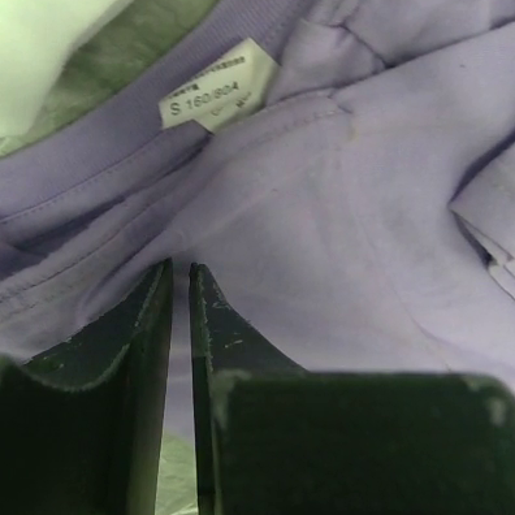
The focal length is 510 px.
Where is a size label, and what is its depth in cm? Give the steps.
Pixel: (226, 91)
Endpoints: (187, 121), (271, 60)
Span in the image = sqrt((271 - 187)**2 + (121 - 60)**2) = 104 px
Real span ~ 2.6 cm
Depth = focal length * real span / span in the image = 510 * 2.6 / 104 = 12.8 cm
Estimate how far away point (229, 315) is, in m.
0.102
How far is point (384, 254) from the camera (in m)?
0.162
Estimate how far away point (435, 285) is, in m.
0.169
